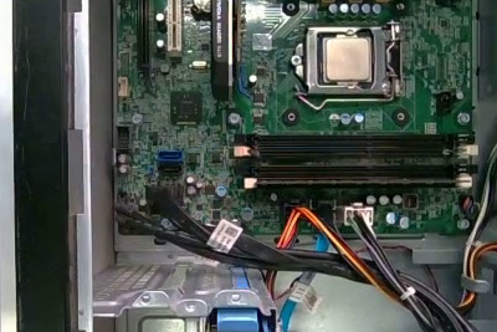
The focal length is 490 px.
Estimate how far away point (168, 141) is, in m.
0.34
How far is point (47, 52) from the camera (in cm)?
17.9
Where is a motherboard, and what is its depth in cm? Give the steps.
Position in the image: (296, 47)
Opposite edges: (117, 70), (474, 70)
Size in pixels = 474 − 117 = 357 px
Physical size ≈ 24.5 cm
Distance from the camera = focal length × physical size ÷ size in pixels = 490 × 24.5 ÷ 357 = 33.6 cm
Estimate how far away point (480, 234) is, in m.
0.33
